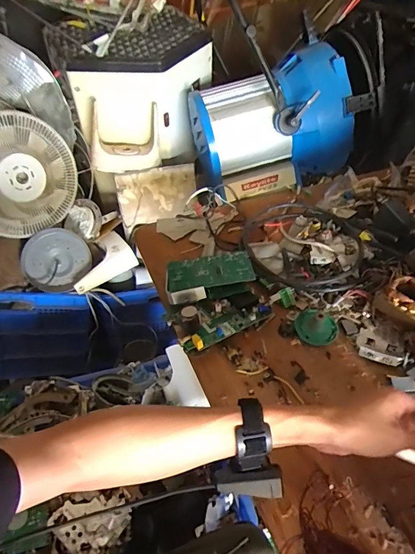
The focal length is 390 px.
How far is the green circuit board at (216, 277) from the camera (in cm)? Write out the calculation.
Edge pixels: (165, 285), (254, 270)
Physical size ≈ 15.8 cm
Size in the image = √((254 - 165)² + (285 - 270)²) = 90 px
Distance = focal length · physical size / size in the image = 390 · 15.8 / 90 = 68.5 cm
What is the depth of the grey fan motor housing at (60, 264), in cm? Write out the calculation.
Edge pixels: (20, 260), (92, 260)
Physical size ≈ 22.0 cm
Size in the image = 92 - 20 = 72 px
Distance = focal length · physical size / size in the image = 390 · 22.0 / 72 = 119.2 cm
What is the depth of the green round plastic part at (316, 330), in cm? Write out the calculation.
Edge pixels: (294, 328), (338, 328)
Physical size ≈ 7.0 cm
Size in the image = 338 - 294 = 44 px
Distance = focal length · physical size / size in the image = 390 · 7.0 / 44 = 62.0 cm
